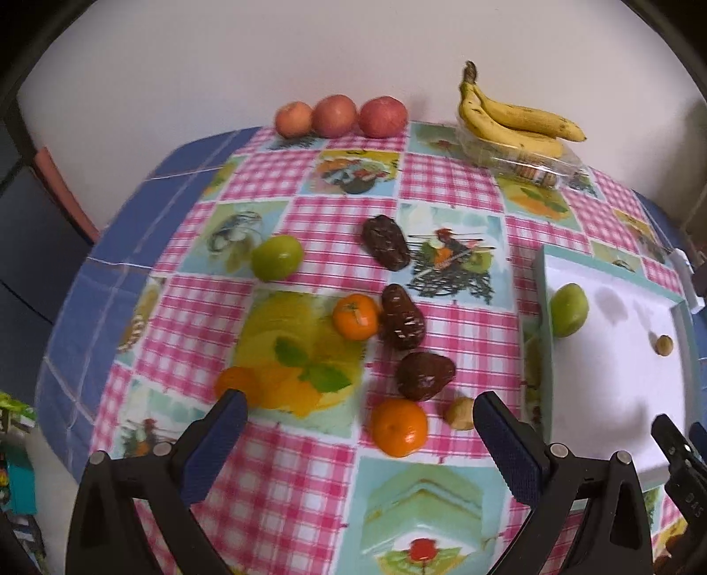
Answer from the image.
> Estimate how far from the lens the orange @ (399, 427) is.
5.9 in
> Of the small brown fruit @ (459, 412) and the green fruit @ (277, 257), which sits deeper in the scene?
The green fruit
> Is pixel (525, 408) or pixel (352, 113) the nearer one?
Pixel (525, 408)
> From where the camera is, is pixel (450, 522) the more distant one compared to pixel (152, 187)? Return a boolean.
False
